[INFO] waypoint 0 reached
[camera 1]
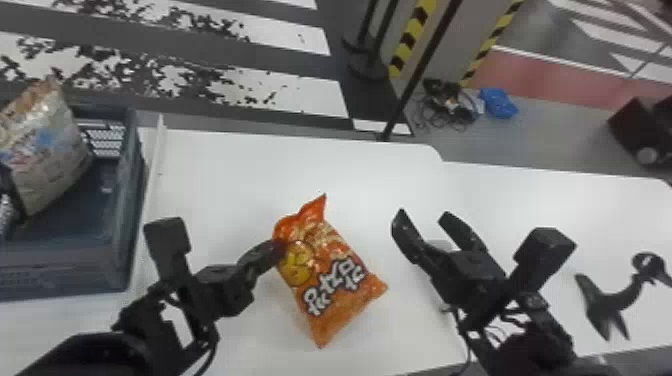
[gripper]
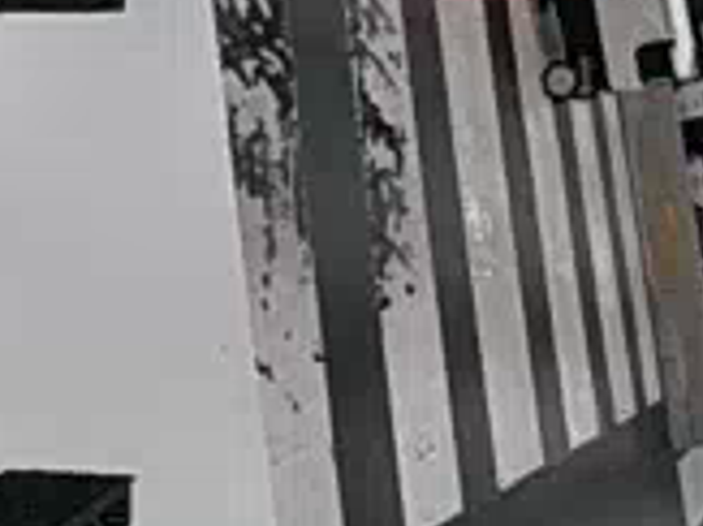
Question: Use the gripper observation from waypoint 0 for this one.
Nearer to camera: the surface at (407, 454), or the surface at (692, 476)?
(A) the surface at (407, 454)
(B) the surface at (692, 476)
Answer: A

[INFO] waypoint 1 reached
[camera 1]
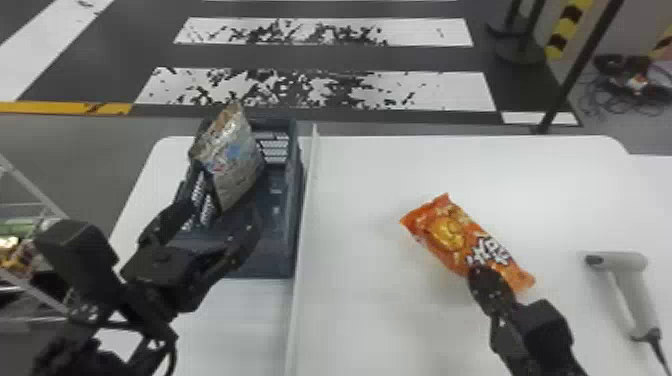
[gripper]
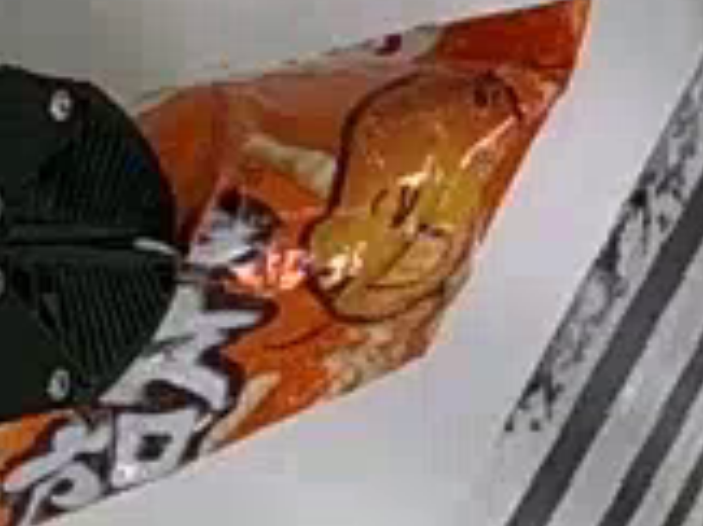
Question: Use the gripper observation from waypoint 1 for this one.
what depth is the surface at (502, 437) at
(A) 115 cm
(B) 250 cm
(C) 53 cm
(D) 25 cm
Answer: B

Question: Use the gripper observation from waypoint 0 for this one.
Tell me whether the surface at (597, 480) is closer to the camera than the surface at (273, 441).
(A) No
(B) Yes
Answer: A

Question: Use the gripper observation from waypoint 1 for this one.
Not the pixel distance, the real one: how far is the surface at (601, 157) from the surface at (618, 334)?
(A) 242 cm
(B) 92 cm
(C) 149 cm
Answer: A

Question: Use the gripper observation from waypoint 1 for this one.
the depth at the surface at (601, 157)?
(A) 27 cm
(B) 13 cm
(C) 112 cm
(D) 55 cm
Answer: D

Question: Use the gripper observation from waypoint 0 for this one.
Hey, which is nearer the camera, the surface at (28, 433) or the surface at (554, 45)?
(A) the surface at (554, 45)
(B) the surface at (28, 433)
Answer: B

